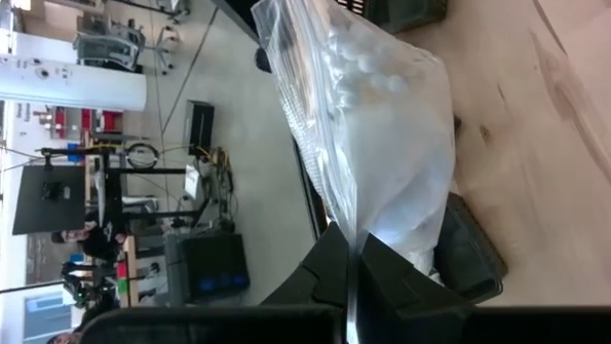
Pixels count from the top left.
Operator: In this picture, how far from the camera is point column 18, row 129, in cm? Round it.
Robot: 431
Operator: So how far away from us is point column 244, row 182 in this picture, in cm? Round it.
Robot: 294
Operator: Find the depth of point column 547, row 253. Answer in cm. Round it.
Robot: 27
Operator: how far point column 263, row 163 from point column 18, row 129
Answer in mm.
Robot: 3714
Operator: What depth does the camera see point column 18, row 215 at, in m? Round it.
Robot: 2.56
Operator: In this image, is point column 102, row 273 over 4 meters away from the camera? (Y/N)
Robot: N
